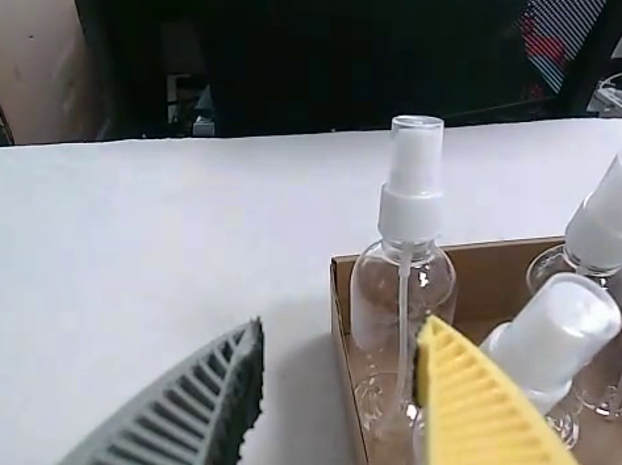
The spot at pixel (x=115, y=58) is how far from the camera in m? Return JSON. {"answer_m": 1.617}
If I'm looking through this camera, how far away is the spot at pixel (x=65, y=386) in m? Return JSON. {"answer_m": 0.315}
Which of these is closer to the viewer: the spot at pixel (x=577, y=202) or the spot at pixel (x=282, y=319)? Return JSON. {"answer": "spot at pixel (x=282, y=319)"}
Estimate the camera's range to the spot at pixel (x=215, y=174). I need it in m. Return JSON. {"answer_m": 0.475}
